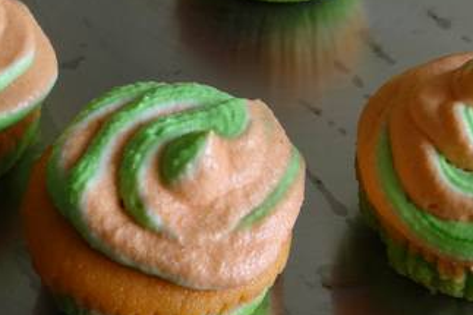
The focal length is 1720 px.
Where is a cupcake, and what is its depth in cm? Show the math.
Position in the image: (163, 214)
Opposite edges: (51, 290), (280, 129)
Size in the image = sqrt((280 - 51)^2 + (290 - 129)^2) = 280 px
True size: about 6.9 cm
Distance = focal length * true size / size in the image = 1720 * 6.9 / 280 = 42.4 cm
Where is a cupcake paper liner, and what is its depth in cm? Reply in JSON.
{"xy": [464, 273], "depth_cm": 44.3}
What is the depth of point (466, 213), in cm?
43.6
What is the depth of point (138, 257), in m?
0.416
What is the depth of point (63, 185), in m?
0.425
